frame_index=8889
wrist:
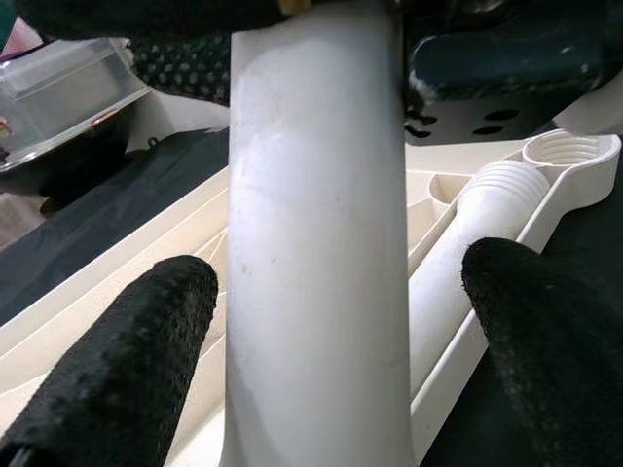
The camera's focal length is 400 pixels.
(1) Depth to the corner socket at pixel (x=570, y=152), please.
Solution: 277 mm.
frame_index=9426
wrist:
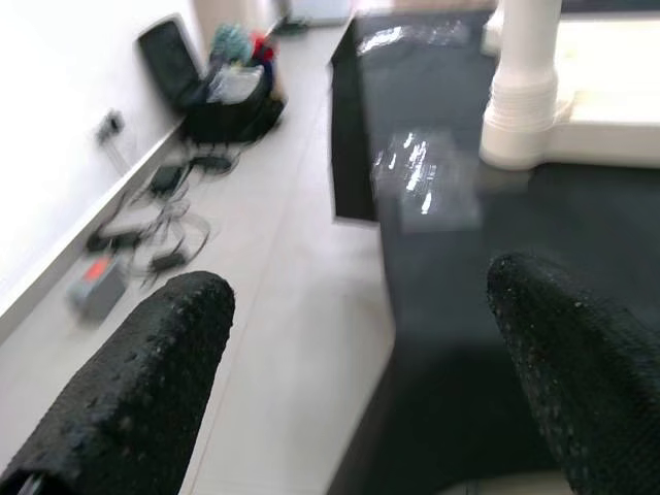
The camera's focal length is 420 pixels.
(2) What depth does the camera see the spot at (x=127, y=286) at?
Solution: 1189 mm.
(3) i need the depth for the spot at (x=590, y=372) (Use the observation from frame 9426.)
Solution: 65 mm.
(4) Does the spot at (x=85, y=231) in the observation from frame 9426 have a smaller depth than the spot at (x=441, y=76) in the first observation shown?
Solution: No.
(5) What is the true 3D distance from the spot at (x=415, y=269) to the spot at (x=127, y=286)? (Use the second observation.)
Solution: 1114 mm.
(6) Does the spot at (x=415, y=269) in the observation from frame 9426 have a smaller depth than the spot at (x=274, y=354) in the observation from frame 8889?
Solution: No.
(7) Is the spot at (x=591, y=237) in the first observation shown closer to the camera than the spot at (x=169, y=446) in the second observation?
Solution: No.
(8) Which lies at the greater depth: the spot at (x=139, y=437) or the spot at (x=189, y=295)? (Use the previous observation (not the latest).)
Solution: The spot at (x=189, y=295).
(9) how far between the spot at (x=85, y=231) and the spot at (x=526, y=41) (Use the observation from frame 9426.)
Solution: 1387 mm.
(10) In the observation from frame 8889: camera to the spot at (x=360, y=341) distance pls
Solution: 73 mm.
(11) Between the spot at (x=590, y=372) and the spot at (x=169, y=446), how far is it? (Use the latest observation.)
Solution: 68 mm.
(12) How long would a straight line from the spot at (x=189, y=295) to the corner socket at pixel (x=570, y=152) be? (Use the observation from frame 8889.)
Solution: 292 mm.
